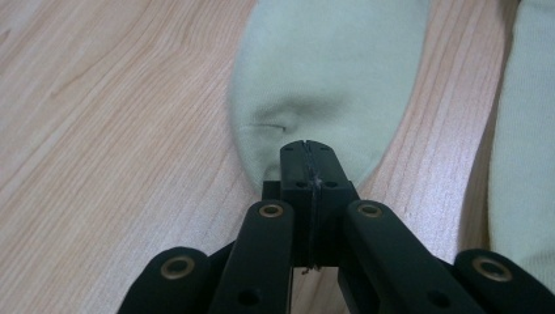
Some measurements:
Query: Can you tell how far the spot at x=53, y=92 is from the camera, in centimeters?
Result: 14.4 centimeters
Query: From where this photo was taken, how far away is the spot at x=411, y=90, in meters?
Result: 0.121 meters
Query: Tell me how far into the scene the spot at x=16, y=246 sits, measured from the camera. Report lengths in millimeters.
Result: 118 millimeters
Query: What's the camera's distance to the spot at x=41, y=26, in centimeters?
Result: 16.2 centimeters
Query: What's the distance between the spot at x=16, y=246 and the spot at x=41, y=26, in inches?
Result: 4.8 inches
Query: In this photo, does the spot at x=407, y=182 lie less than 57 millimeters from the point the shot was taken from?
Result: No
